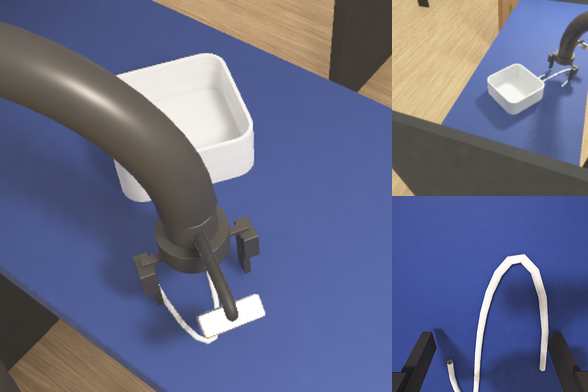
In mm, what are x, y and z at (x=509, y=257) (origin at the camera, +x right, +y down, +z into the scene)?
(14, -25, 103)

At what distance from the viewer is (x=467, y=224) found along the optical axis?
98 mm

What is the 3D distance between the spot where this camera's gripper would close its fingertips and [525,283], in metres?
0.059

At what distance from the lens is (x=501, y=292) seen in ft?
0.405

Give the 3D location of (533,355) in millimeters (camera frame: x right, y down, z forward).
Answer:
(49, 68, 164)

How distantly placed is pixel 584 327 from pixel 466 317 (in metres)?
0.113

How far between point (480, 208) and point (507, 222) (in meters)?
0.019

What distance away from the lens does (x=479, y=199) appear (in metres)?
0.091

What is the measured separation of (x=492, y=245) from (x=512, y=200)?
2.9 cm

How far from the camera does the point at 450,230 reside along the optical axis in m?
0.101

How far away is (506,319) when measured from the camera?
0.454 ft

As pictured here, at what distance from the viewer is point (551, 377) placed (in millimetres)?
185

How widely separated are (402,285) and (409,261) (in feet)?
0.076

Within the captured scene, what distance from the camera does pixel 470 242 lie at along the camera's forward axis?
0.104 metres

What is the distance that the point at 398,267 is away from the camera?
11.7 cm

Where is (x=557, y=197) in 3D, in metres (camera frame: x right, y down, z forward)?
(0.040, -0.057, 0.088)

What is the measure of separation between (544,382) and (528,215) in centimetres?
19.4

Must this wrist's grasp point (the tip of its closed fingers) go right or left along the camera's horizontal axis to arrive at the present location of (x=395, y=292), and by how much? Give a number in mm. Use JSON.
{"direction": "left", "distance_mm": 80}

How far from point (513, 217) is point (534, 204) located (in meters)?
0.014

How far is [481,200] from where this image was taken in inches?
3.58
